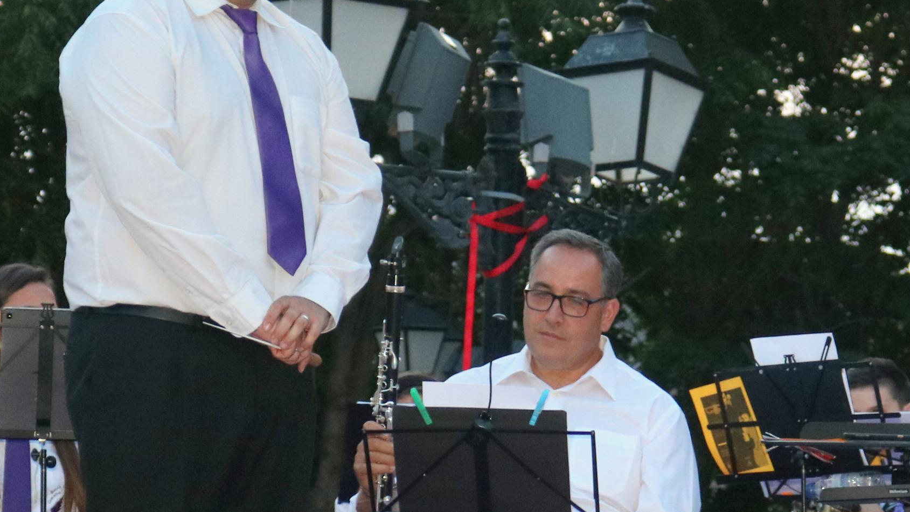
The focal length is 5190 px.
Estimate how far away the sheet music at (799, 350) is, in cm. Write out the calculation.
Edge pixels: (752, 352), (836, 345)
Physical span ≈ 26.6 cm
Span in pixels = √((836 − 752)² + (352 − 345)²) = 84 px
Distance = focal length × physical span ÷ span in pixels = 5190 × 26.6 ÷ 84 = 1643.5 cm
